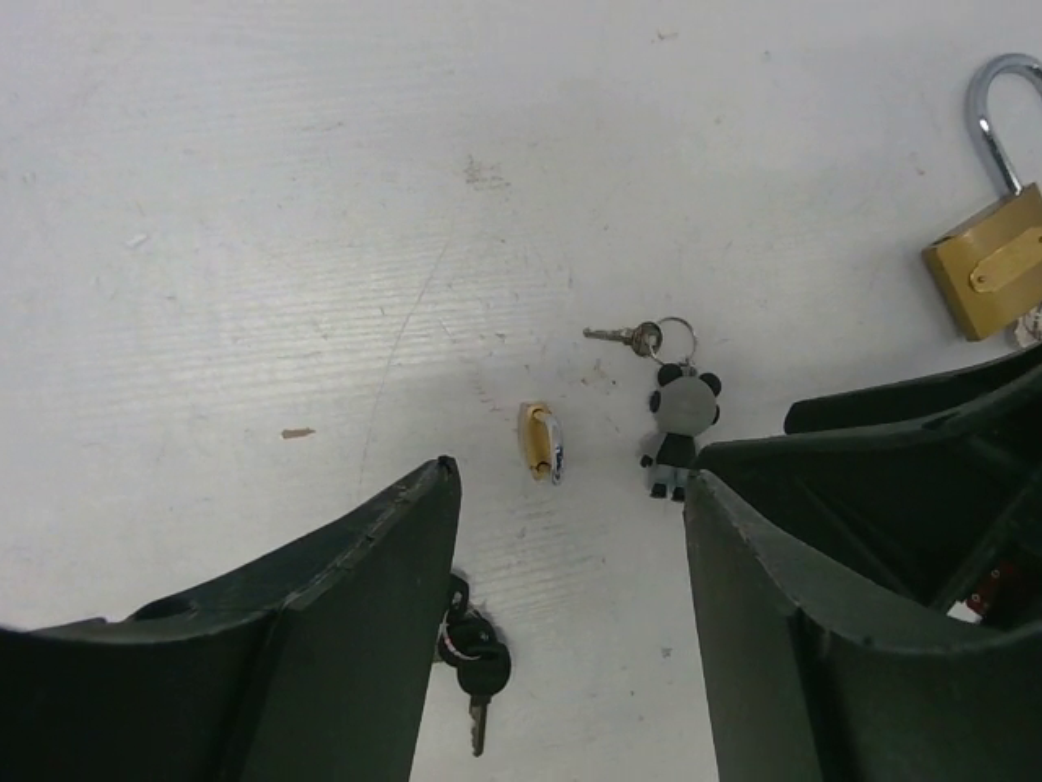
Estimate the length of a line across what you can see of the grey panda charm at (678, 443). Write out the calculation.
Physical size ≈ 5.7 cm
Edge pixels: (670, 497), (690, 366)
Apparent size = √((690 − 670)² + (497 − 366)²) = 133 px
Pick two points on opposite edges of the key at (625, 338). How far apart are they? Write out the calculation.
Physical size ≈ 2.8 cm
Edge pixels: (598, 338), (661, 338)
Apparent size = 661 − 598 = 63 px
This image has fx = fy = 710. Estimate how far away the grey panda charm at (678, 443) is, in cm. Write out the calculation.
Depth = focal length × physical size / apparent size = 710 × 5.7 / 133 = 30.4 cm
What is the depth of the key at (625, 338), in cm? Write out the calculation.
Depth = focal length × physical size / apparent size = 710 × 2.8 / 63 = 31.6 cm
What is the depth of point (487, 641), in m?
0.29
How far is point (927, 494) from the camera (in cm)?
17.2
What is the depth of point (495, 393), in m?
0.30
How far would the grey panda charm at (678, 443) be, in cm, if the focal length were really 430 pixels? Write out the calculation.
Depth = focal length × physical size / apparent size = 430 × 5.7 / 133 = 18.4 cm
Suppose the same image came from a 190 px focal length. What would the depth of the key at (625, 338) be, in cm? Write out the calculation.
Depth = focal length × physical size / apparent size = 190 × 2.8 / 63 = 8.4 cm
